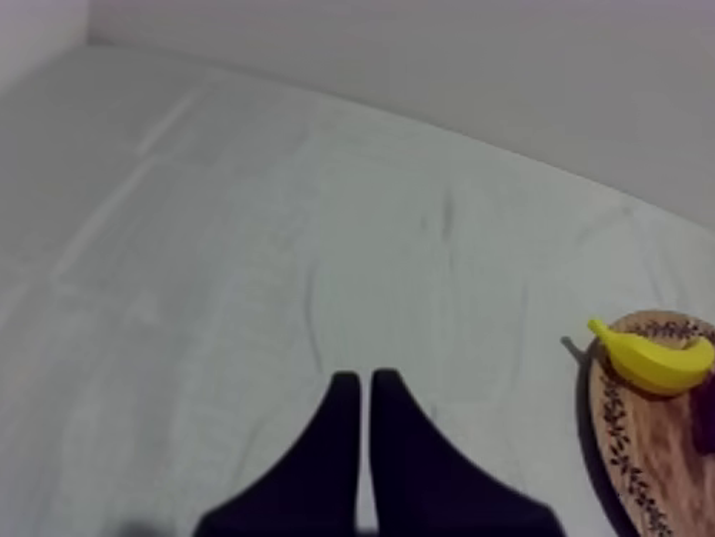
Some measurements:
The spot at pixel (x=247, y=323) has a depth from the camera of 14.5 inches.
As far as I can tell, the spot at pixel (x=183, y=79) is 23.9 inches from the camera.
The z-distance from the camera to the spot at pixel (x=277, y=236) is 17.3 inches.
The depth at the spot at pixel (x=219, y=222) is 17.2 inches.
The distance between the lens and the spot at pixel (x=675, y=310) is 19.9 inches.
Of the spot at pixel (x=541, y=194) and the spot at pixel (x=39, y=412), the more remote from the camera is the spot at pixel (x=541, y=194).
